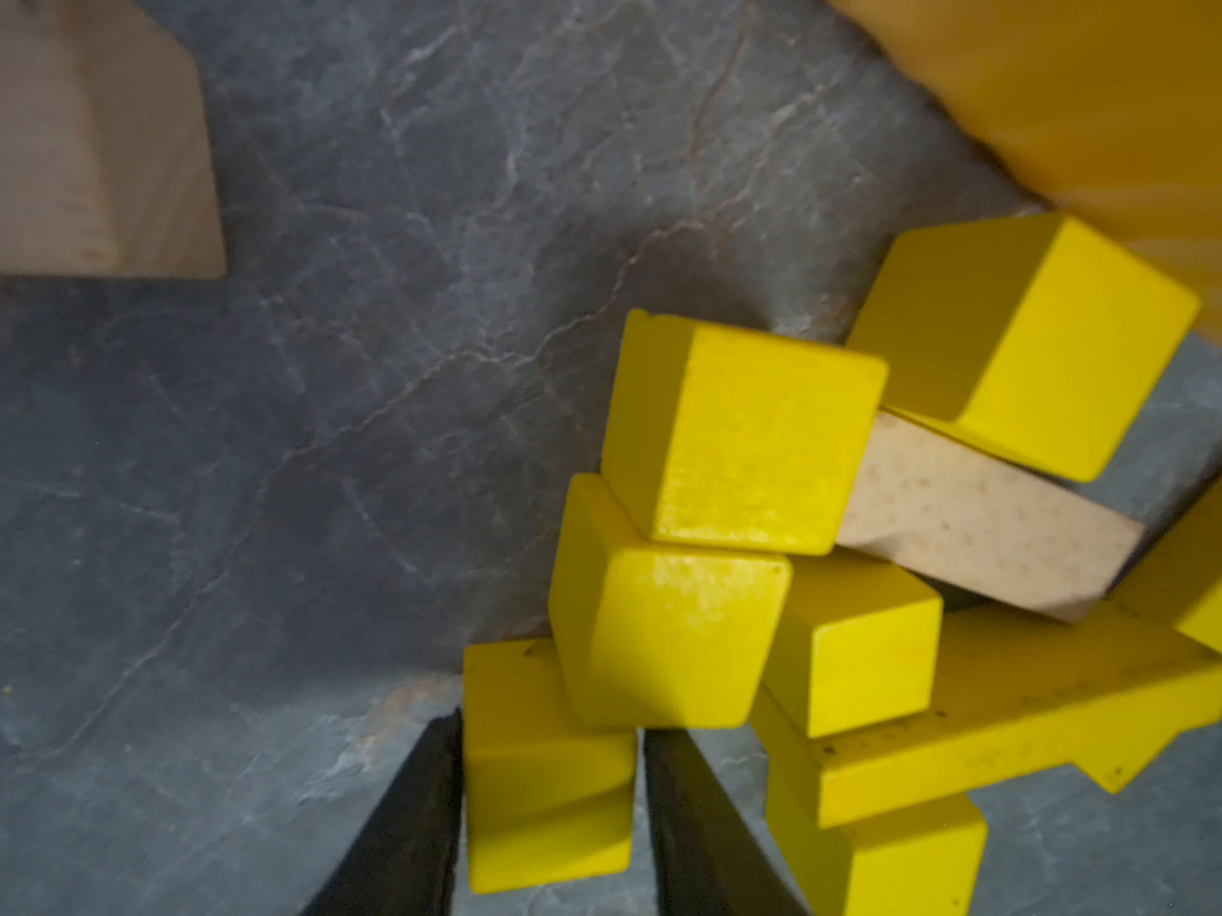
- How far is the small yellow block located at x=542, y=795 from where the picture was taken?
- About 8.4 cm.
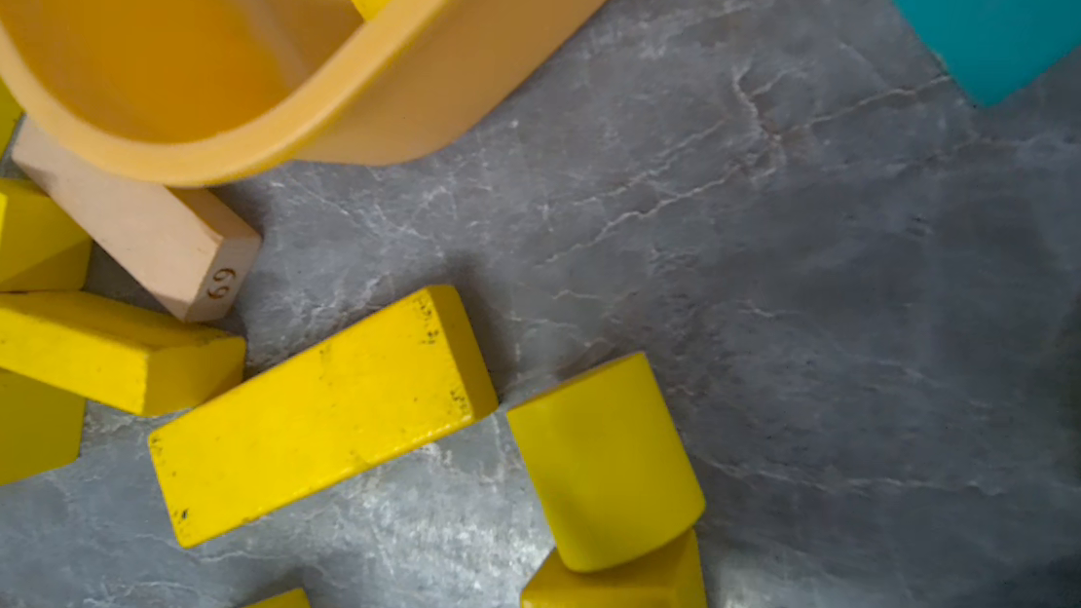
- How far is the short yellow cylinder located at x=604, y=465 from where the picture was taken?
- About 11.8 cm.
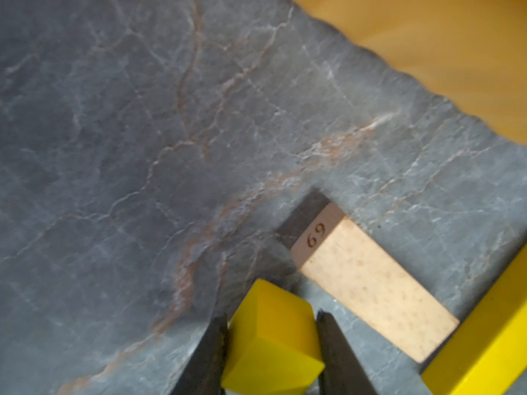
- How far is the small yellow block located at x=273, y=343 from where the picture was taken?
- About 7.1 cm.
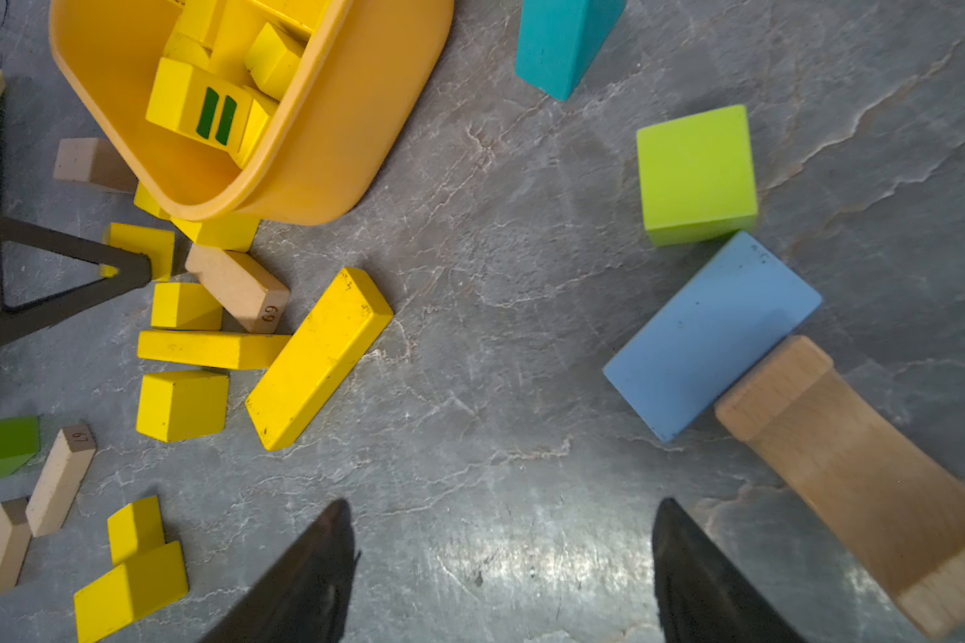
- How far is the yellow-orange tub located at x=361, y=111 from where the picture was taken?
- About 17.6 cm.
